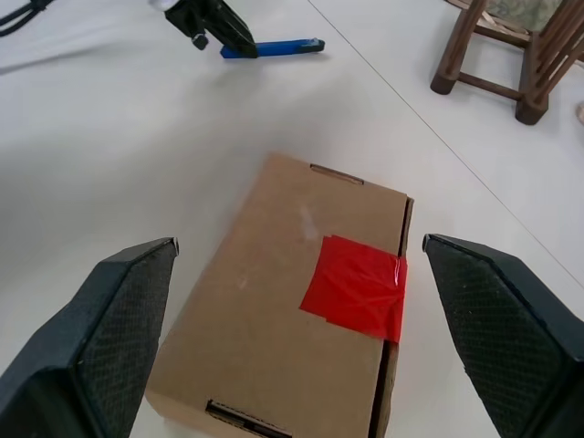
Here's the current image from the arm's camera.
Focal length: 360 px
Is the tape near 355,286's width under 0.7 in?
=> nope
